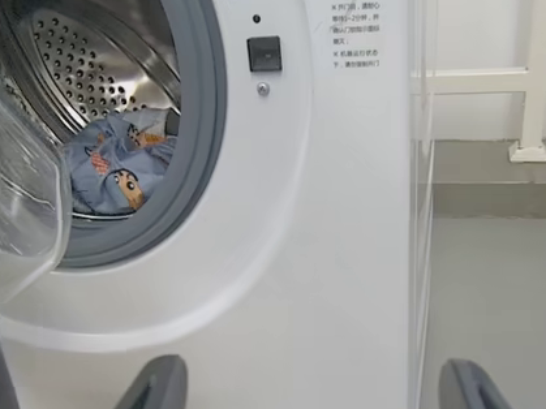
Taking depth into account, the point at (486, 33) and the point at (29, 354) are 941 mm apart.
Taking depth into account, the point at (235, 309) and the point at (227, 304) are 8 mm apart.
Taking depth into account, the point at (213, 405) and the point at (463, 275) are 601 mm apart.
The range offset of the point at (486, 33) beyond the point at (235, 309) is 662 mm.
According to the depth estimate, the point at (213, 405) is 540 mm from the camera.
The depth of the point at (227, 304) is 494 mm.
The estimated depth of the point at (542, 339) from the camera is 839 mm.
